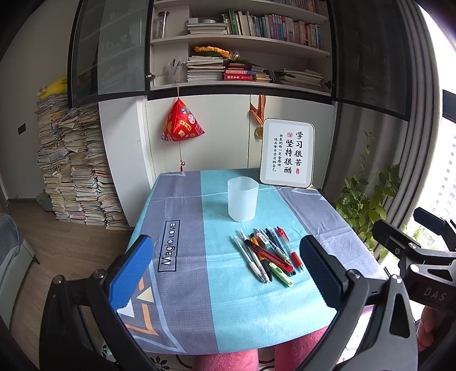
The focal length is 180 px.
Assuming identical actual sizes, which would cover fewer pixels: the red ornament located at (182, 126) or the frosted plastic cup located at (246, 206)?
[A] the red ornament
[B] the frosted plastic cup
[A] the red ornament
If a fog effect that thickens with distance were added to this image, which of the red pen located at (293, 255) or the red ornament located at (182, 126) would look more washed out?
[A] the red ornament
[B] the red pen
[A] the red ornament
If you cropped inward from the left edge of this photo, which would be cut off first, the red pen located at (293, 255) or the red ornament located at (182, 126)?
[A] the red pen
[B] the red ornament
[B] the red ornament
